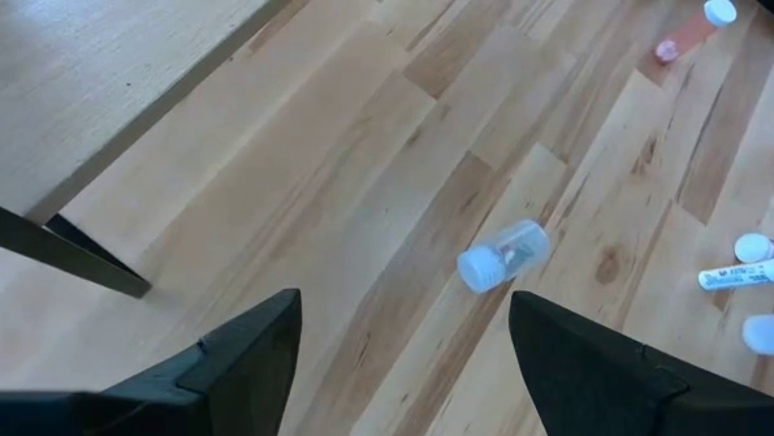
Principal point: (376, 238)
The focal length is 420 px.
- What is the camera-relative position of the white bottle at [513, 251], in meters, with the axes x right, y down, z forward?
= [0.098, 0.010, 0.302]
